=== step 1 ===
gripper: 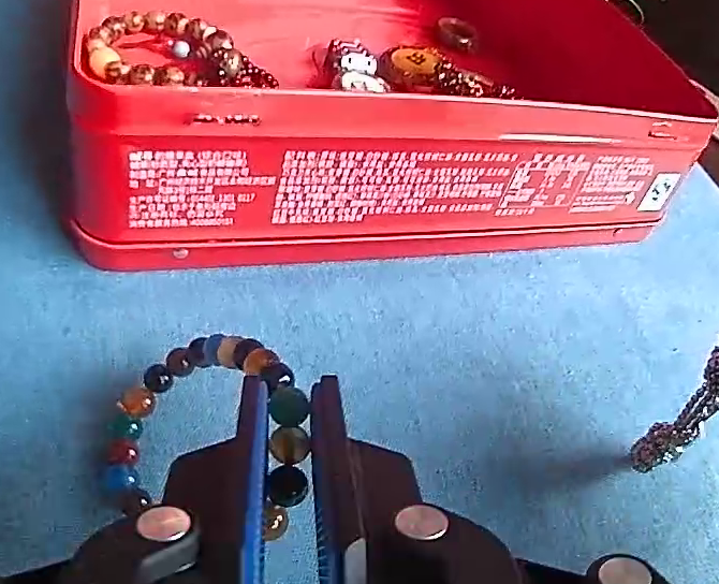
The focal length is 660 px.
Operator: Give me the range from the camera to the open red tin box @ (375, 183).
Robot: Roughly 20.3 cm
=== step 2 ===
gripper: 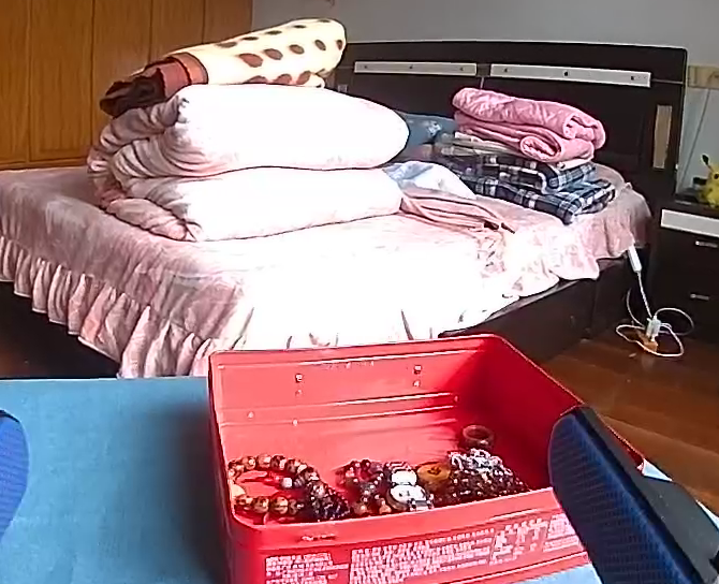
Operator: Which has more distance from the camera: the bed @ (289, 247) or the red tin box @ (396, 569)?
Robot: The bed
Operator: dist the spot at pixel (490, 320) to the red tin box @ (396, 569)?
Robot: Roughly 130.9 cm
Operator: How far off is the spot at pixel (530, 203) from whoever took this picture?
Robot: Roughly 194.5 cm
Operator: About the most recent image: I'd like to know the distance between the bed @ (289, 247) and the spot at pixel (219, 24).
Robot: Roughly 308.4 cm
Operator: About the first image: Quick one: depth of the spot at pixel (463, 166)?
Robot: Roughly 20.9 cm
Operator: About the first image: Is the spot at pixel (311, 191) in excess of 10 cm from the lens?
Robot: Yes
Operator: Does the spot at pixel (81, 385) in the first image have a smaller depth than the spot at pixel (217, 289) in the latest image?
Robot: Yes
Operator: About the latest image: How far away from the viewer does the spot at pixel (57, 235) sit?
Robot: Roughly 159.2 cm
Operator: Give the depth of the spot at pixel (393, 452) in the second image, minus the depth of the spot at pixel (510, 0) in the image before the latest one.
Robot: 14.5 cm
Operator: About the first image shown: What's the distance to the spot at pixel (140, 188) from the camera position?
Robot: Roughly 17.7 cm
